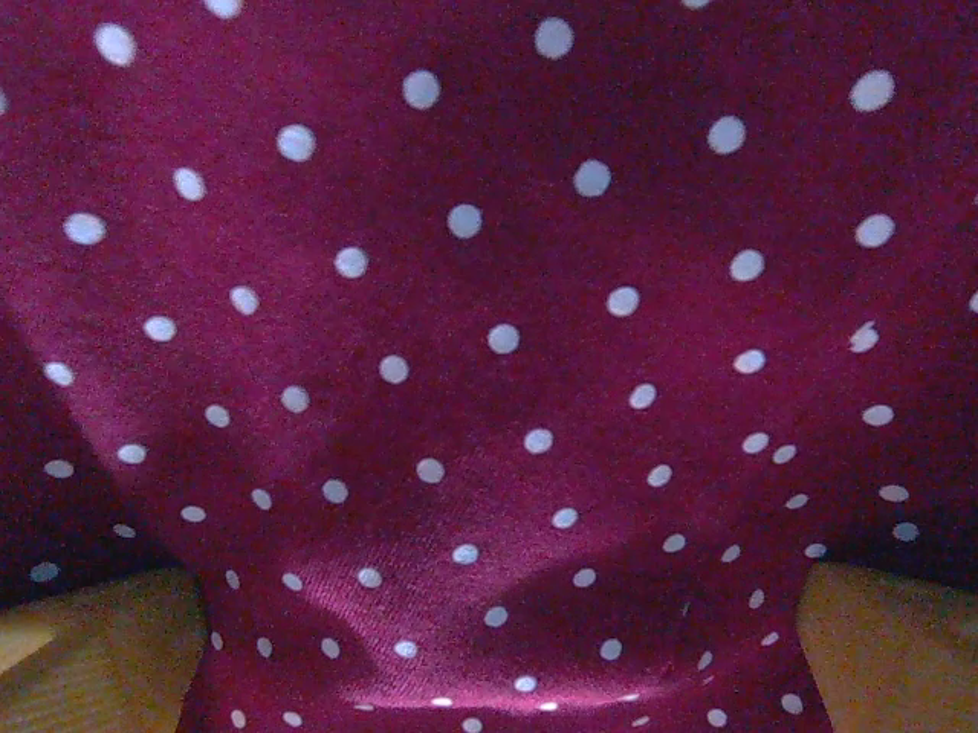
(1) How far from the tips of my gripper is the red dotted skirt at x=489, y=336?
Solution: about 0.045 metres
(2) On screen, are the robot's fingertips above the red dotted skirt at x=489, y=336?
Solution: no
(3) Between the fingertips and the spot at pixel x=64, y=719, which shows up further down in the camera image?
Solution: the spot at pixel x=64, y=719
